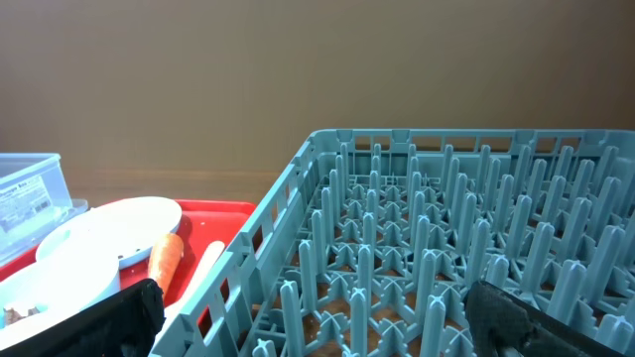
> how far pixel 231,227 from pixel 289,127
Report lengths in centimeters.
Approx. 22.9 centimeters
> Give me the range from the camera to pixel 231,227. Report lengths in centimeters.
Approx. 48.0 centimeters
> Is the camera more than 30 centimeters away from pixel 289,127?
Yes
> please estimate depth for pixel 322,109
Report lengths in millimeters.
Approx. 587 millimeters
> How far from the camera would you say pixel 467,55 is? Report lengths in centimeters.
Approx. 50.6 centimeters
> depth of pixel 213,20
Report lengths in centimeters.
Approx. 55.7 centimeters
